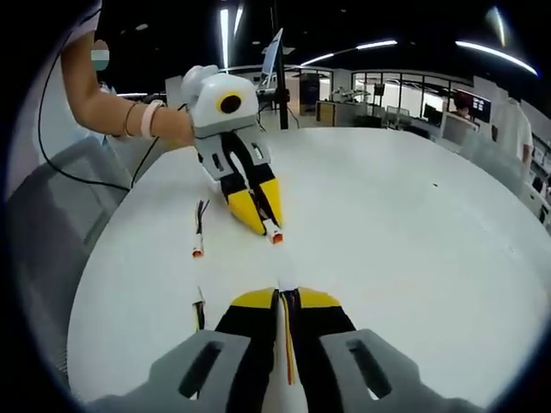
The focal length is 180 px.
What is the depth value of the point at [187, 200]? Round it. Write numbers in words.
twenty-five centimetres
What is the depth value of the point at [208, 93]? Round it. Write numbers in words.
fourteen centimetres
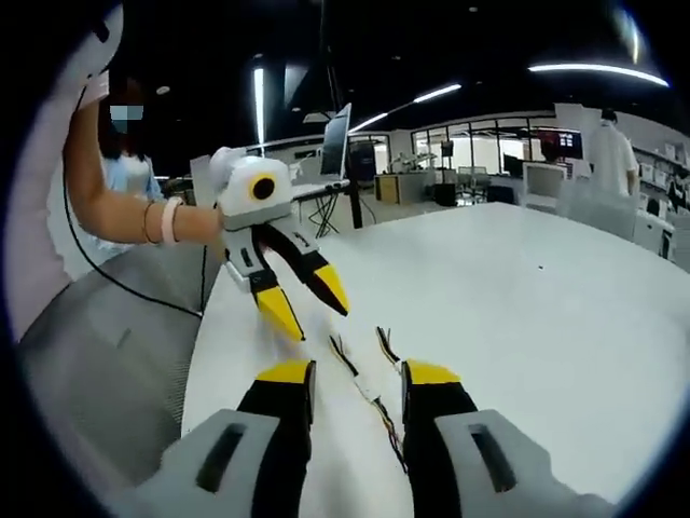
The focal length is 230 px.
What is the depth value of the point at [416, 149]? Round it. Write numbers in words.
five hundred ninety-five centimetres
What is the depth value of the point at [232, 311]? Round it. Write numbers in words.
thirty-five centimetres
